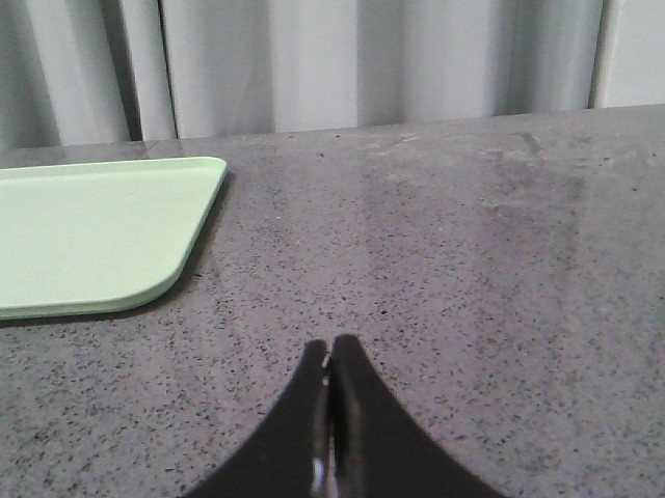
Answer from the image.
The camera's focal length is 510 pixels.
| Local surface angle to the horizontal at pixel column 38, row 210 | 2 degrees |
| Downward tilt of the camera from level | 27 degrees |
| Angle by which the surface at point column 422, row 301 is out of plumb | 90 degrees |
